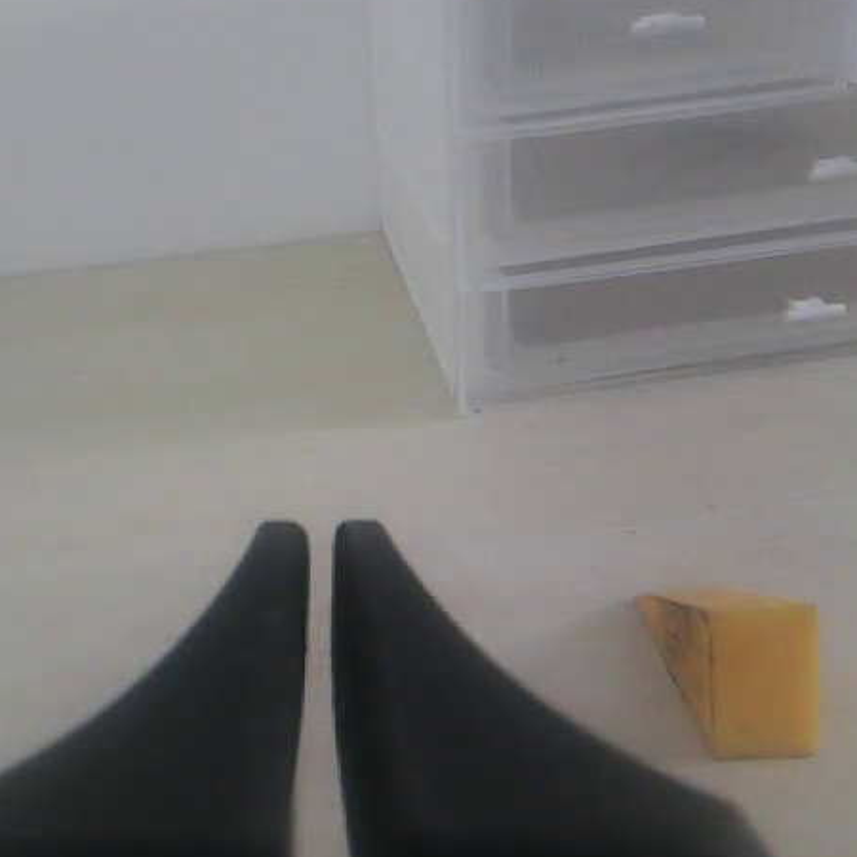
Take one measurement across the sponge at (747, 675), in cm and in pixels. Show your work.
True span ≈ 4.9 cm
Edges: (669, 675), (819, 675)
Span in pixels = 819 − 669 = 150 px
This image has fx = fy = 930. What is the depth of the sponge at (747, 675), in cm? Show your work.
Depth = focal length × true span ÷ span in pixels = 930 × 4.9 ÷ 150 = 30.4 cm
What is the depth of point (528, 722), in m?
0.072
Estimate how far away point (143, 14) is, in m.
0.594
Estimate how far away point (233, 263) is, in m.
0.667
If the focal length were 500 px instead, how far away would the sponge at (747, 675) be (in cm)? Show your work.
Depth = focal length × true span ÷ span in pixels = 500 × 4.9 ÷ 150 = 16.3 cm
